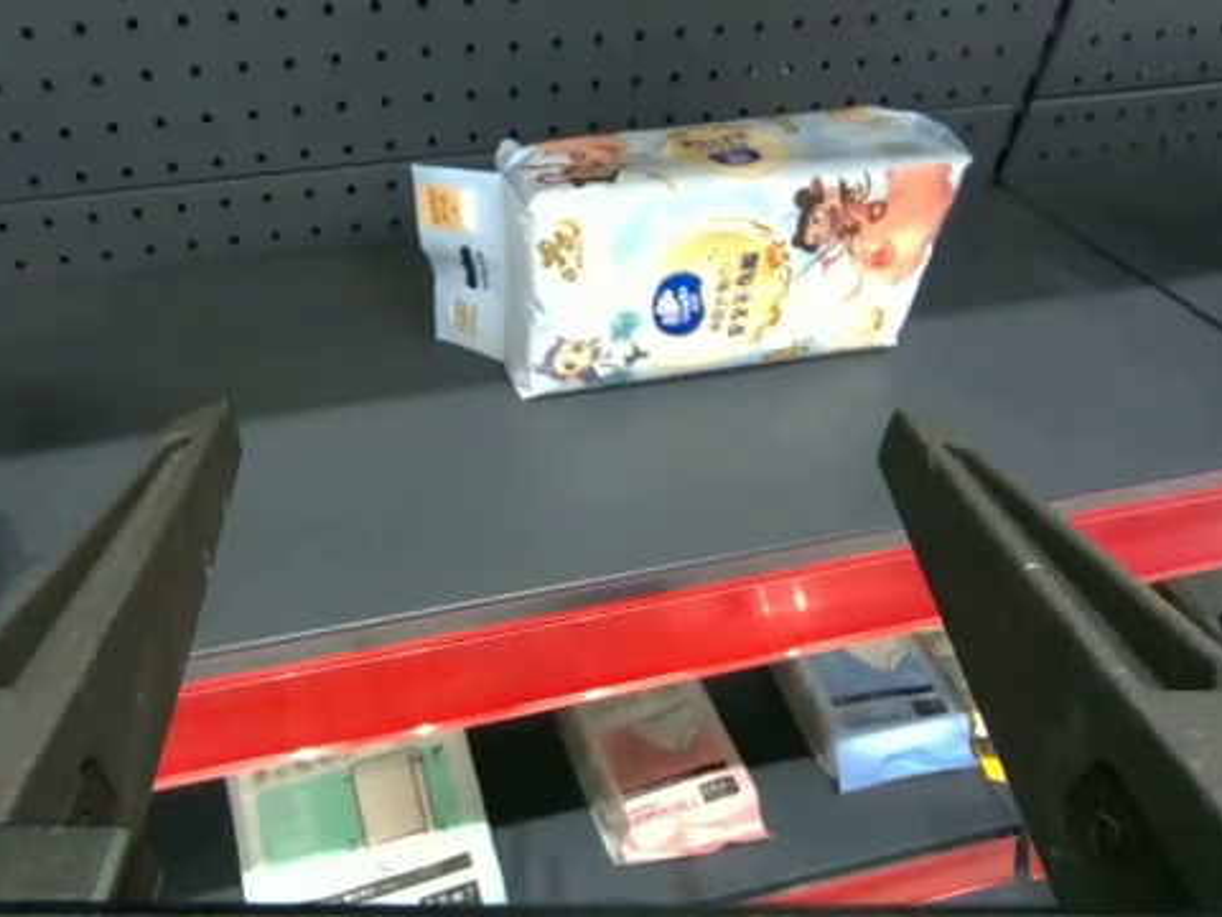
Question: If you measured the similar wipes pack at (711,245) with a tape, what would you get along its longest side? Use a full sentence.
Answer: The longest side of the similar wipes pack at (711,245) is approximately 239 mm.

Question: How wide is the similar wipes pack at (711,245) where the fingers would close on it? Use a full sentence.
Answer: The real width of the similar wipes pack at (711,245) is roughly 113 mm.

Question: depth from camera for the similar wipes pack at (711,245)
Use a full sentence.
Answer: Relative to the camera, the similar wipes pack at (711,245) sits at a depth of 363 mm.

